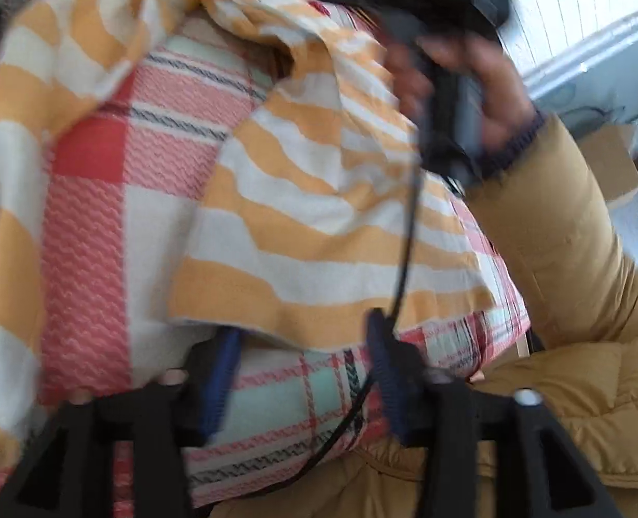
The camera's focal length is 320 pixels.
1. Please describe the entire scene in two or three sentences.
A striped cloth in orange and white is spread over a plaid cover patterned in red, white and pale green. Two dark gripper jaws reach in from the bottom of the view, and a black cable runs across the fabric. On the right, a person wearing a tan padded jacket holds a black device in one hand.
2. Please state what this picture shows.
The picture shows an orange-and-white striped cloth lying on a plaid fabric surface, with black gripper jaws in the foreground and a person in a tan padded jacket holding a black device.
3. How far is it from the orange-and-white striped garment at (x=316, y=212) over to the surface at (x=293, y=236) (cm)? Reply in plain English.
Just about 3 cm.
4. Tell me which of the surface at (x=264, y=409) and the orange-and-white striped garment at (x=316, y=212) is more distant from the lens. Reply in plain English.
I think the orange-and-white striped garment at (x=316, y=212).
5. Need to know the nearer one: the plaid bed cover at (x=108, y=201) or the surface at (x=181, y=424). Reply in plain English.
The nearer one is the surface at (x=181, y=424).
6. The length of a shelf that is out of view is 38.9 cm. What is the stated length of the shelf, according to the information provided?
The stated length of the shelf is 38.9 cm.
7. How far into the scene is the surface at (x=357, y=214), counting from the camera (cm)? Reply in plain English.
It's roughly 22 cm from the lens.
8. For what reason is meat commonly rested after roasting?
Meat is commonly rested after roasting so that it retains more of its juices when it is carved.
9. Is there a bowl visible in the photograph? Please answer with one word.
No
